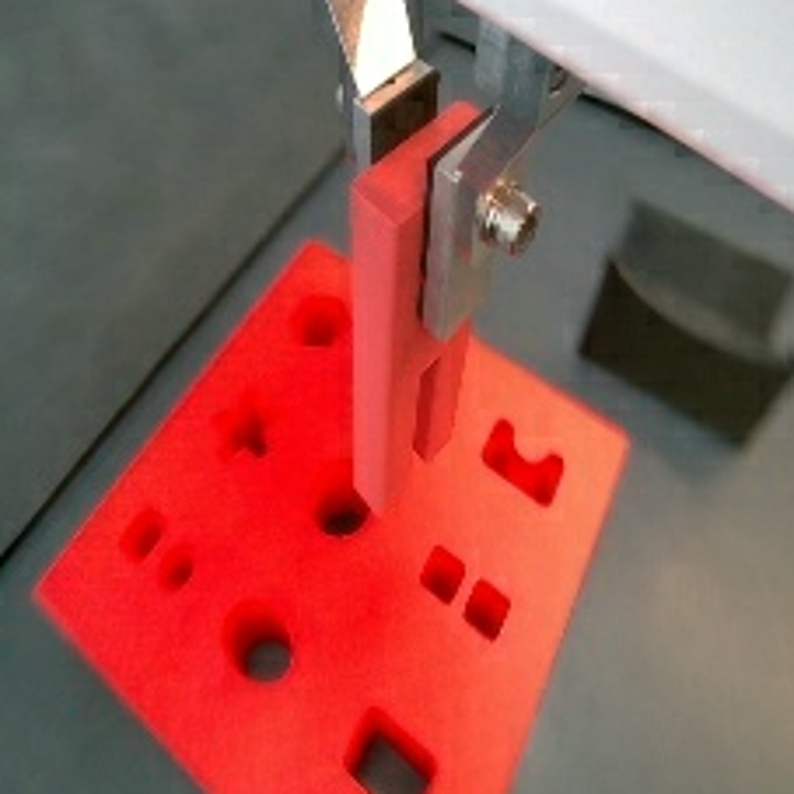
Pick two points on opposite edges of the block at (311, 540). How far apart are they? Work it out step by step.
Actual size ≈ 22.9 cm
Endpoints: (160, 427), (538, 711)
Apparent size = √((538 − 160)² + (711 − 427)²) = 473 px
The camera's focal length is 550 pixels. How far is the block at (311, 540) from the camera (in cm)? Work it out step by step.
Depth = focal length × actual size / apparent size = 550 × 22.9 / 473 = 26.6 cm
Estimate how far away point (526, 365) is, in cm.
39.6
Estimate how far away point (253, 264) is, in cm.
44.3
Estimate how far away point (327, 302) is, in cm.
36.2
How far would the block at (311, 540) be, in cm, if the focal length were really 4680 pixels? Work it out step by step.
Depth = focal length × actual size / apparent size = 4680 × 22.9 / 473 = 226.6 cm
